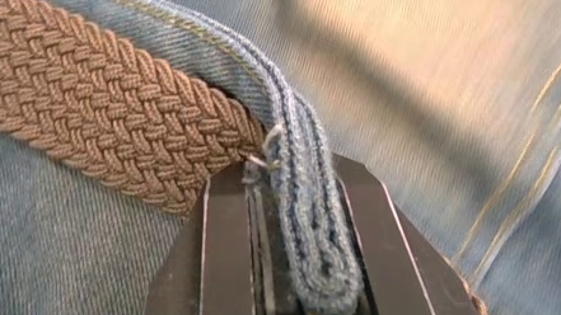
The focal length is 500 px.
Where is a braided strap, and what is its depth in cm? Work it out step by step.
Location: (56, 81)
Opposite edges: (15, 136), (76, 15)
Size in the image = √((76 − 15)² + (136 − 15)²) = 136 px
Physical size ≈ 2.8 cm
Depth = focal length × physical size / size in the image = 500 × 2.8 / 136 = 10.3 cm
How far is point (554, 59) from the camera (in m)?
0.17
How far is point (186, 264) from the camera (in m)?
0.06
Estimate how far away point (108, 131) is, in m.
0.10
